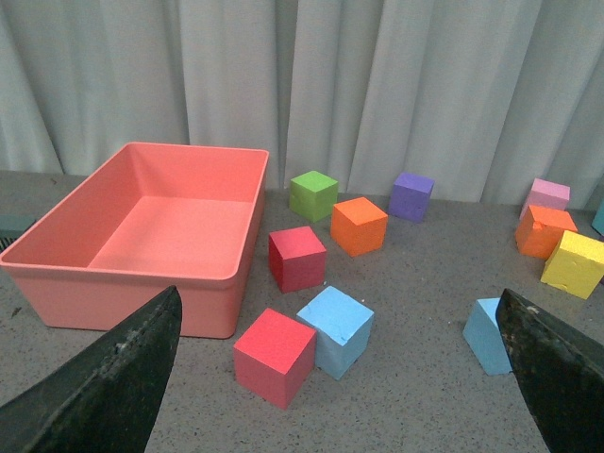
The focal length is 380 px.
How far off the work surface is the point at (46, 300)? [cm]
5.2 cm
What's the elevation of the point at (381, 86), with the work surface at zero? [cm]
21.0 cm
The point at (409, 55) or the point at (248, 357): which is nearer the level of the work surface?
the point at (248, 357)
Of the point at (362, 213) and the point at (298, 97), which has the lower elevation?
the point at (362, 213)
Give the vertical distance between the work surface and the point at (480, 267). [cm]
0.0 cm
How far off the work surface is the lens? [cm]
34.8 cm
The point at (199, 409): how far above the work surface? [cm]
0.0 cm
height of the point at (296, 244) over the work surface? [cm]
6.0 cm
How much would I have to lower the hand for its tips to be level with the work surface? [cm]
27.7 cm
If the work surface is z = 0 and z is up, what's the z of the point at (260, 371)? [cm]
4.4 cm
